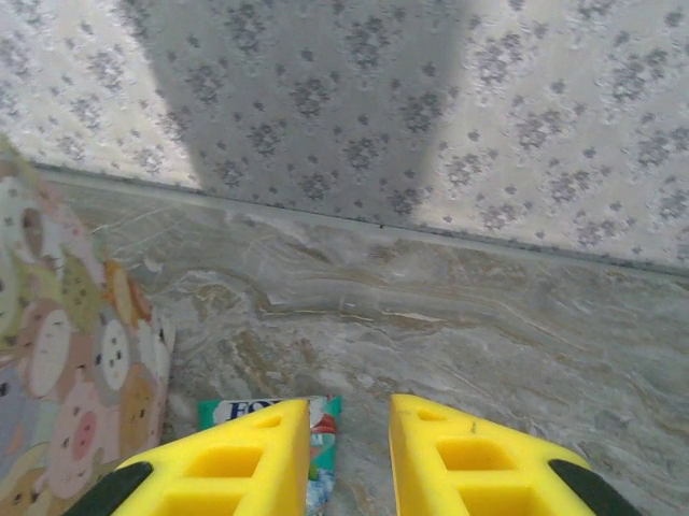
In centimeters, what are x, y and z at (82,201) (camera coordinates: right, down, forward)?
(-35.9, -7.8, 56.8)

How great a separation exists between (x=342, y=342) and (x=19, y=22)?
1.564ft

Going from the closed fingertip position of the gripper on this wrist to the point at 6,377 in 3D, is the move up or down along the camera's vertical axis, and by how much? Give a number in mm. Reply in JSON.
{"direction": "down", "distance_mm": 20}

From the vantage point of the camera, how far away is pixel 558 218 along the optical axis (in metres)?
0.496

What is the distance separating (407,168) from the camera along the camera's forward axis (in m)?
0.485

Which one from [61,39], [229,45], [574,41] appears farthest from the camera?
[61,39]

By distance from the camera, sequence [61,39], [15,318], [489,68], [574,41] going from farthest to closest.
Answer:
[61,39], [489,68], [574,41], [15,318]

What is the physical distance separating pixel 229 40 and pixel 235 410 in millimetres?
351

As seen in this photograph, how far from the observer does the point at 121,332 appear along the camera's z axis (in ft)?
1.008

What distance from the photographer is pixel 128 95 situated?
1.581ft

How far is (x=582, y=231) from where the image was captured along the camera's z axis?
505 millimetres

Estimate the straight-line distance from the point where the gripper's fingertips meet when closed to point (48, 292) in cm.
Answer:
21.4

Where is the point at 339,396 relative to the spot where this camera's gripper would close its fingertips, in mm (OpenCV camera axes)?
(-7, 101, 322)

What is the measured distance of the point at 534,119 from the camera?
1.325 ft

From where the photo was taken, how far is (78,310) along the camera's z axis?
0.837 feet

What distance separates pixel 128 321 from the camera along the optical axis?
32.4 cm

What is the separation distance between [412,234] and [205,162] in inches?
11.24

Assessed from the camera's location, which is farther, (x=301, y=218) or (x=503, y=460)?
(x=301, y=218)

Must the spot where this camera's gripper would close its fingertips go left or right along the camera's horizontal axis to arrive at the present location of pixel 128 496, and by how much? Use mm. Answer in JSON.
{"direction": "left", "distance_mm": 31}

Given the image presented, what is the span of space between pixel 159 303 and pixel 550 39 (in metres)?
0.467

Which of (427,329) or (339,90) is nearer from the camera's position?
(339,90)

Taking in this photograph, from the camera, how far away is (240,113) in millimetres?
471

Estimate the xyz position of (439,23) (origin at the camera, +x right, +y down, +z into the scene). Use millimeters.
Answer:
(79, -200, 353)

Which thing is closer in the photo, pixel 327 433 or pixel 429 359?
pixel 327 433

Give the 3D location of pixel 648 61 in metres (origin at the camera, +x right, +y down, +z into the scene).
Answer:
(0.250, -0.163, 0.343)

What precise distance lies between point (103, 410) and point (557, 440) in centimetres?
38.7

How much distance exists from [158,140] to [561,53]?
17.97 inches
